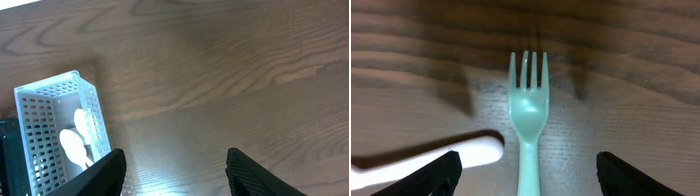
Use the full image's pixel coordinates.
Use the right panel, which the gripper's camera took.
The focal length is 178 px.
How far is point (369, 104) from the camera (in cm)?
11.3
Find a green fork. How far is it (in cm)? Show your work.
Location: (528, 117)
Endpoints: (512, 122), (546, 122)
Span in pixels = 546 − 512 = 34 px
Physical span ≈ 2.2 cm
Depth = focal length × physical span / span in pixels = 178 × 2.2 / 34 = 11.5 cm
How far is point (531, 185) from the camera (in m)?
0.143
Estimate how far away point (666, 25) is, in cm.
9.7
